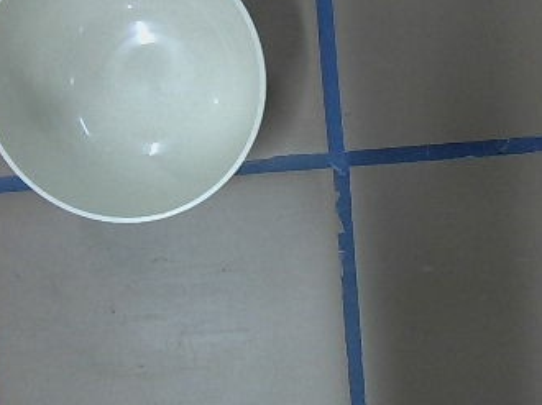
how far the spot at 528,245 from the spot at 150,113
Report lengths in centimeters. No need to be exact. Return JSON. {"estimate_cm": 25}
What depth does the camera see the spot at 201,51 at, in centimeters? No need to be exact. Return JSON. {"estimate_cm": 48}
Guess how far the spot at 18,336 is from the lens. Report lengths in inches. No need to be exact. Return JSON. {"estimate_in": 20}
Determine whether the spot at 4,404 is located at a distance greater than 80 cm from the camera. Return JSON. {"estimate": false}
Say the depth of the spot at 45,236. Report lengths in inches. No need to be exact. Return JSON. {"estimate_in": 20}
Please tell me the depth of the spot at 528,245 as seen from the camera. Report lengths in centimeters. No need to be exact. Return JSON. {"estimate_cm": 47}
